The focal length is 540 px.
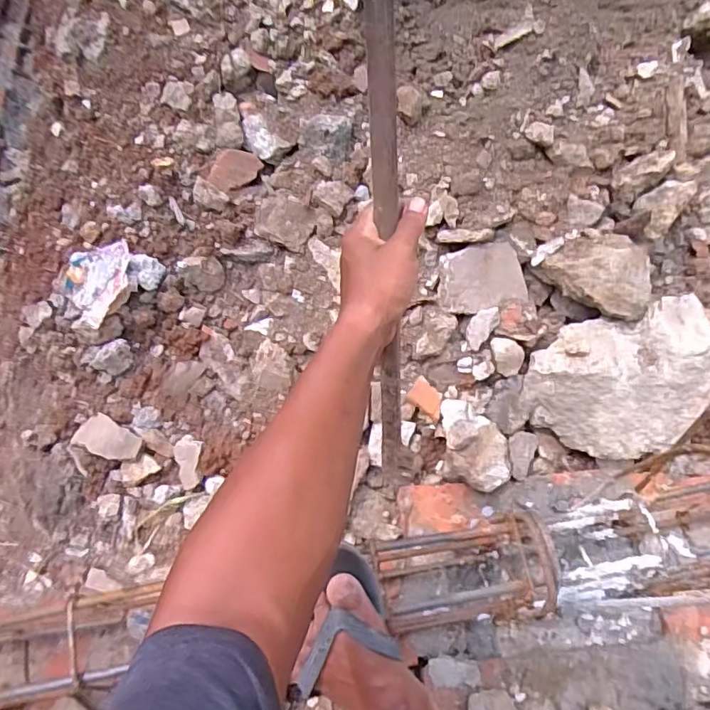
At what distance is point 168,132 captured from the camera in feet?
2.735

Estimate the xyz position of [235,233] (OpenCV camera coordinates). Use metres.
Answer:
(-0.180, -0.184, 0.825)

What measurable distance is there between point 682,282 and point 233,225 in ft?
2.353

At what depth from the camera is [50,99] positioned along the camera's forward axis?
0.872 metres

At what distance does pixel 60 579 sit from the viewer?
73.8 centimetres

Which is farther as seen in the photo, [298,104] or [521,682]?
[298,104]

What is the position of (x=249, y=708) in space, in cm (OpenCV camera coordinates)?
(-4.6, 15.3, 23.6)

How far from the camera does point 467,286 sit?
823 millimetres

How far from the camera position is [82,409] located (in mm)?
765

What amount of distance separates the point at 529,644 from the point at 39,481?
687mm

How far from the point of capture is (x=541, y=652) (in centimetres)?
70.1

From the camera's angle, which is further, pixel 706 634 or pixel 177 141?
pixel 177 141

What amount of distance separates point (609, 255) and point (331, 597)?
0.587 meters

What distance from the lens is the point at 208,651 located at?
26.2cm

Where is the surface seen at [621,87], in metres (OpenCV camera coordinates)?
(0.400, -0.402, 0.818)

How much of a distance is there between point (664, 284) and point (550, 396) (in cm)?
29.1

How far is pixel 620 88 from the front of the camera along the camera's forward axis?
2.682 feet

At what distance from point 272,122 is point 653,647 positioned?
89.4 centimetres

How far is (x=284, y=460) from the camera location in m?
0.353

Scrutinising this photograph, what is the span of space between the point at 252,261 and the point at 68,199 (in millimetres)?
298

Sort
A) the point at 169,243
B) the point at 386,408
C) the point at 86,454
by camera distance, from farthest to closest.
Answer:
1. the point at 169,243
2. the point at 86,454
3. the point at 386,408

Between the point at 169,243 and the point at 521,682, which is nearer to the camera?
the point at 521,682

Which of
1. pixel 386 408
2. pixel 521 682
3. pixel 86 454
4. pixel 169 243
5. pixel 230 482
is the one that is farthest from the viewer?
pixel 169 243
